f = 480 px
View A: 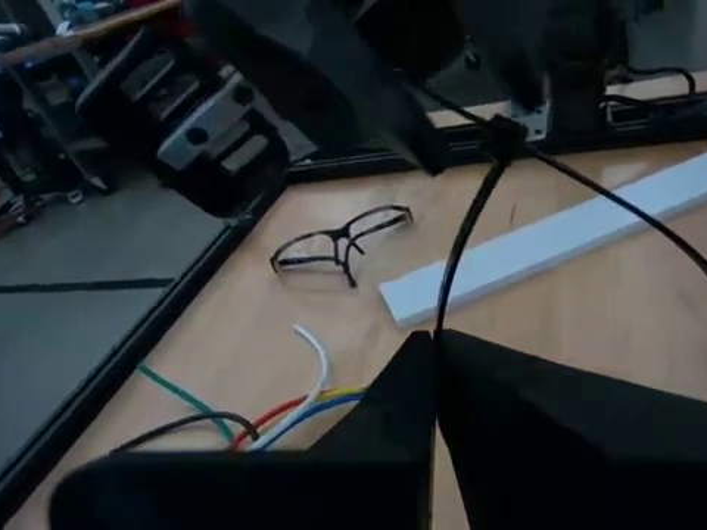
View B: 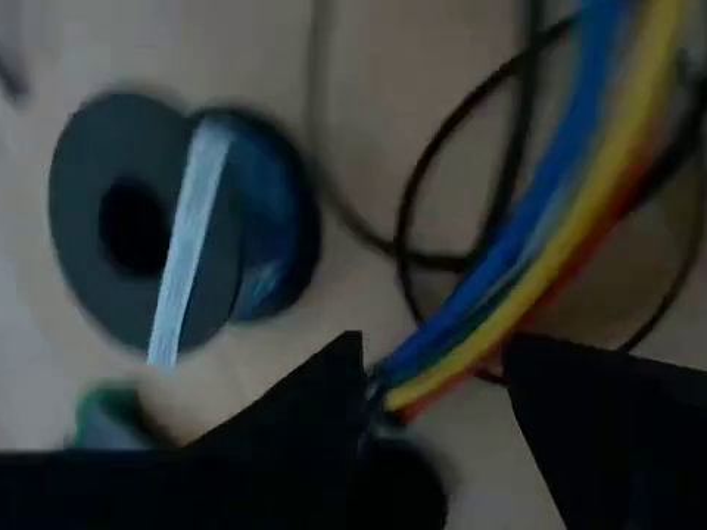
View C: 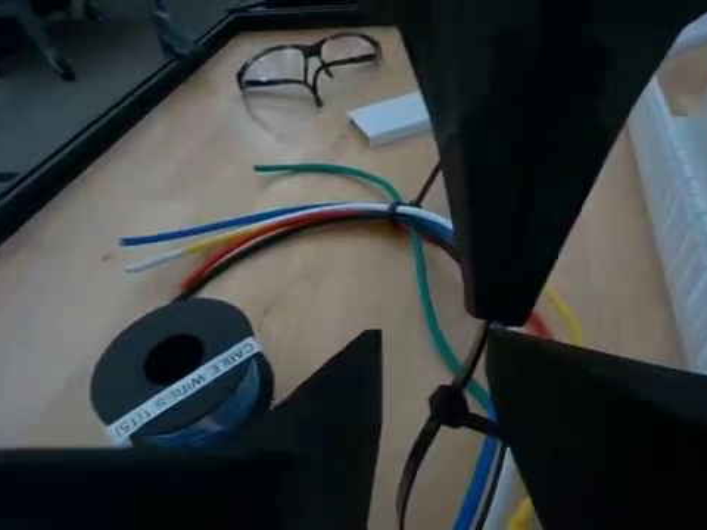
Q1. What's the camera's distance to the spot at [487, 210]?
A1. The depth is 8.5 centimetres.

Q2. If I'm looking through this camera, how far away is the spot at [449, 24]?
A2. Roughly 7.8 centimetres from the viewpoint.

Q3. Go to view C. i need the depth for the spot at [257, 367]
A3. Looks like 21.6 centimetres.

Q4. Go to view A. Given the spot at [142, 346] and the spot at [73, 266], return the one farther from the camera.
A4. The more distant is the spot at [73, 266].

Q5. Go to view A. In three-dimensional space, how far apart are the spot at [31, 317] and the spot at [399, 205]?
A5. Approximately 246.9 centimetres.

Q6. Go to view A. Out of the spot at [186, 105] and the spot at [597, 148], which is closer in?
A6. That would be the spot at [186, 105].

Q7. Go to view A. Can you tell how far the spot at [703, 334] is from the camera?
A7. I'd say 27.2 centimetres.

